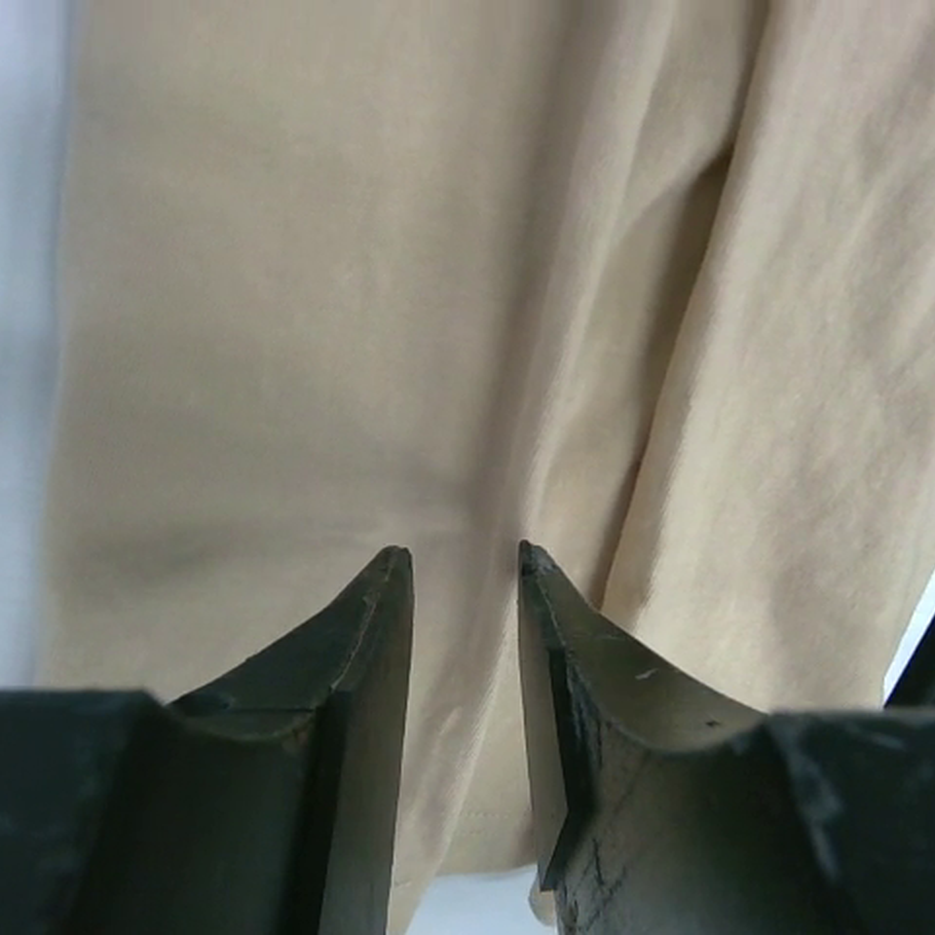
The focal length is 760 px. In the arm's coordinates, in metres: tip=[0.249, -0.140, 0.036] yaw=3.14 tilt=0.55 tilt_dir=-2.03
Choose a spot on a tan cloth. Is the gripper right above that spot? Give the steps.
Tan cloth: at (408, 293)
Going straight down, the gripper lands at: (437, 519)
Error right in the image ≈ -0.005 m
Error up in the image ≈ 0.051 m
Image right, in the arm's axes = (cos(yaw), sin(yaw)) = (cos(3.14), sin(3.14)) = (-1.000, 0.002)
Image up, in the arm's axes = (-sin(yaw), cos(yaw)) = (-0.002, -1.000)
Move = error right × image right + error up × image up = -0.005 × (-1.000, 0.002) + 0.051 × (-0.002, -1.000) = (0.005, -0.051) m
New position = tip + move = (0.249, -0.140) + (0.005, -0.051) = (0.254, -0.191) m
Distance to move = √(0.005² + (-0.051)²) = 0.051 m
Lined up (within 0.02 m)? 0.051 ≥ 0.02, so no
